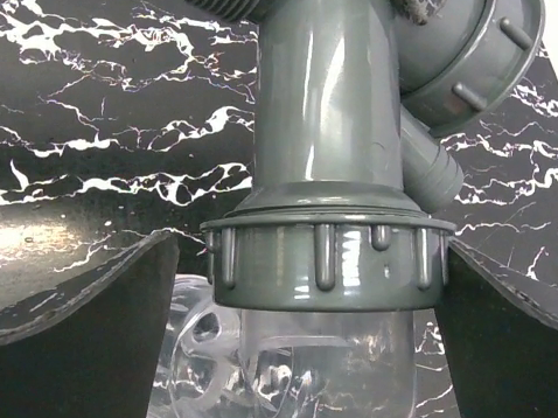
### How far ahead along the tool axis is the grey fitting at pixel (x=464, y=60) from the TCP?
around 0.039 meters

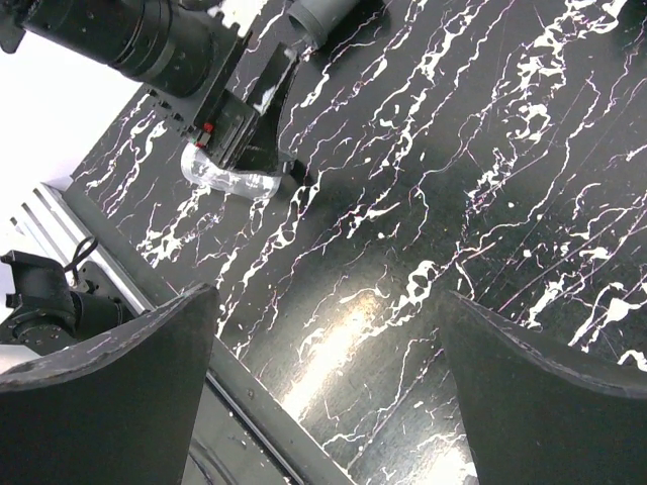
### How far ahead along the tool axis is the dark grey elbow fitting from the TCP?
around 0.430 meters

